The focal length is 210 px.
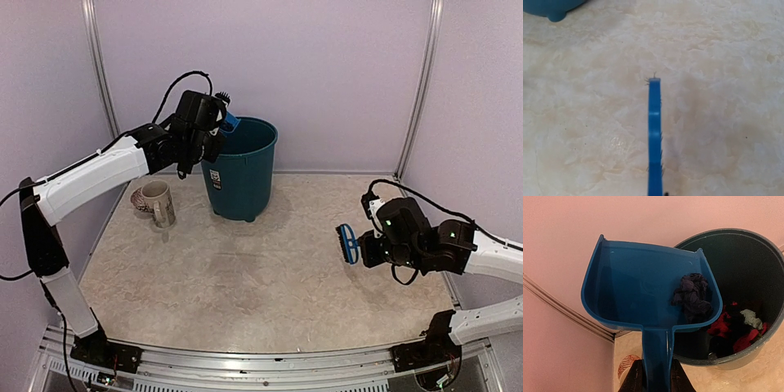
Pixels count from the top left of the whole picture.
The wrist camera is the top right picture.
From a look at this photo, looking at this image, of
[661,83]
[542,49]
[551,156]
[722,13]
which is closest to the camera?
[551,156]

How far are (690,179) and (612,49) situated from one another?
0.23 meters

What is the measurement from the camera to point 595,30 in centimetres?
36.1

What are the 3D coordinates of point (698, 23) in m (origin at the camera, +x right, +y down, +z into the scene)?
(0.086, -0.137, 0.368)

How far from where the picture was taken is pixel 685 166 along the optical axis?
0.26 metres

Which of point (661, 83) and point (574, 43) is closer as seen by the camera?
point (661, 83)

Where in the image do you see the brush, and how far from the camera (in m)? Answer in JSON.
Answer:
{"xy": [654, 134], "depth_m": 0.119}

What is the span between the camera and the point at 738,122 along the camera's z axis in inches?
11.33

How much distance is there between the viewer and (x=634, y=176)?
10.10 inches

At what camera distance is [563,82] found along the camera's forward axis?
315mm

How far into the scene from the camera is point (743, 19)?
0.38 meters

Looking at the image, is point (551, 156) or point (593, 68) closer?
point (551, 156)

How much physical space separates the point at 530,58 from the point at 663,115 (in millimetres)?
255

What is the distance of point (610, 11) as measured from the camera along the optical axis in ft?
1.25

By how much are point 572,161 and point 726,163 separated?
208 mm

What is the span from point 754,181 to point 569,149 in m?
0.26

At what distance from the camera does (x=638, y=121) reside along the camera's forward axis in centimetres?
28.8

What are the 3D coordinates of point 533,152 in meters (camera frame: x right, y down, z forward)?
(-0.167, 0.078, 0.267)
